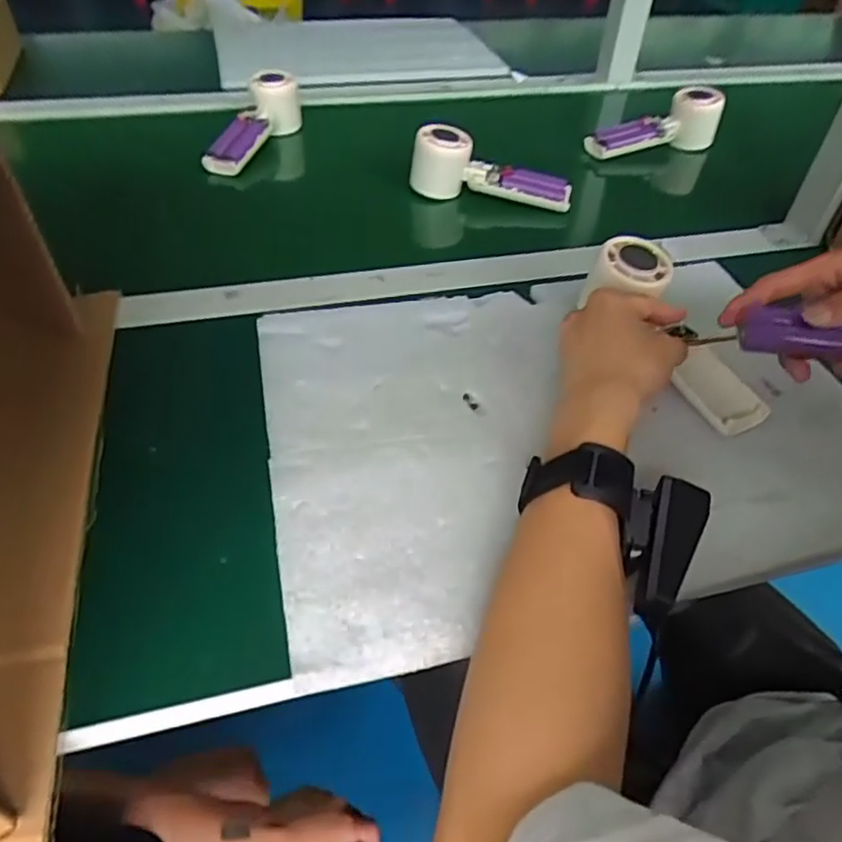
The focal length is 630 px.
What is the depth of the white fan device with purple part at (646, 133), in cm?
73.2
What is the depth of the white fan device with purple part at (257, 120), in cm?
68.4
